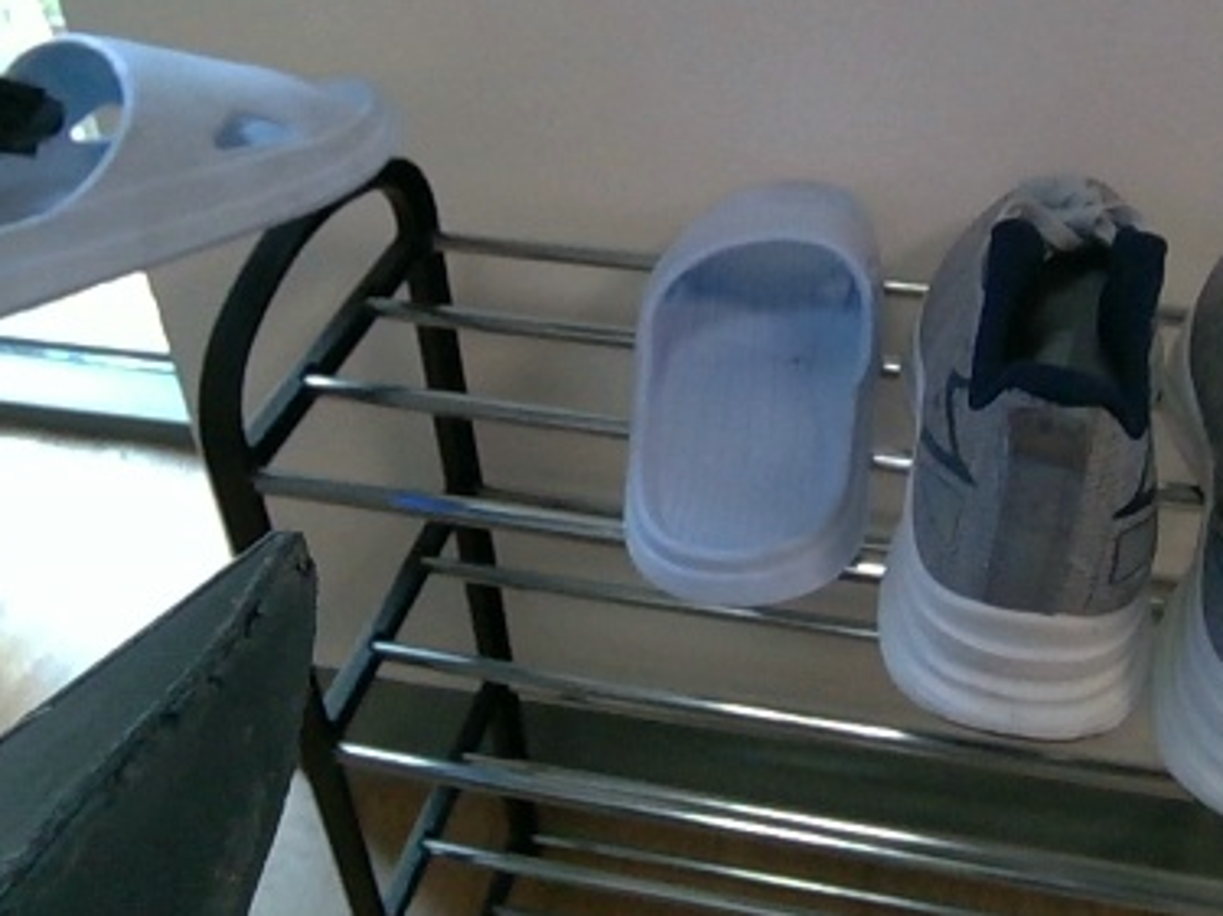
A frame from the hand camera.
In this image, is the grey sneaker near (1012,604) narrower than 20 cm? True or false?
True.
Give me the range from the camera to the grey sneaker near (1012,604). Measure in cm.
36.1 cm.
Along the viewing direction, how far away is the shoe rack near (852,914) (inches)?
34.9 in.
